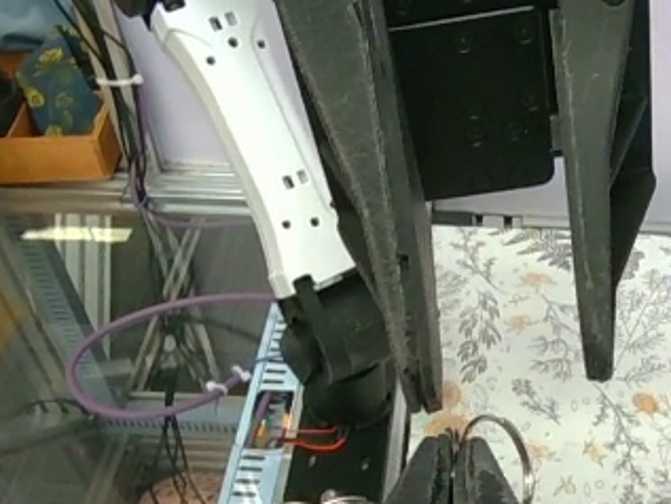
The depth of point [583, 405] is 63.4 centimeters.
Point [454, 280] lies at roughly 75.5 centimeters from the camera.
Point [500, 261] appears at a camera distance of 76.8 centimeters.
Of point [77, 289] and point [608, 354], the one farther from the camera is point [77, 289].
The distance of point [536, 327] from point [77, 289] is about 41.4 centimeters.
